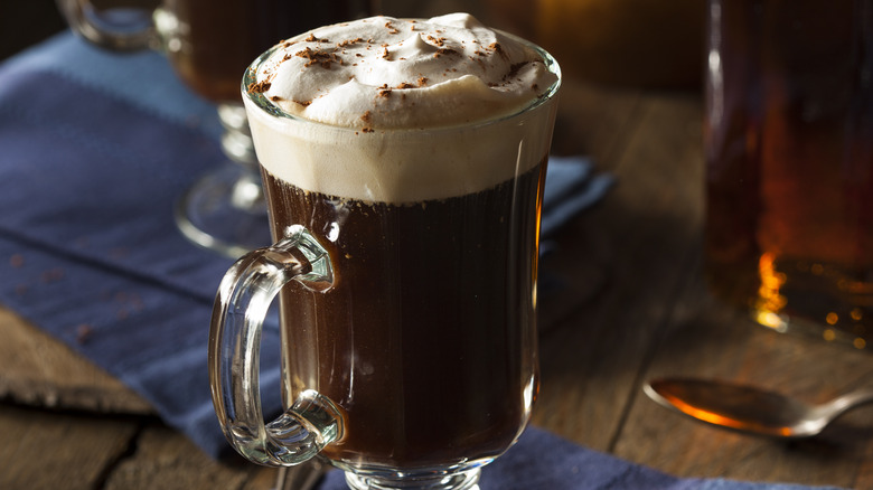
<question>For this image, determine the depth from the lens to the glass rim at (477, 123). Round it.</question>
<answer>42 cm</answer>
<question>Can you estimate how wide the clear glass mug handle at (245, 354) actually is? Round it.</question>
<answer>3 cm</answer>
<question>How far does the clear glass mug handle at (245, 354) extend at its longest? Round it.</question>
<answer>5 cm</answer>
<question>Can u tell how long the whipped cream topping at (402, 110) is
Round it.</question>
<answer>7 cm</answer>
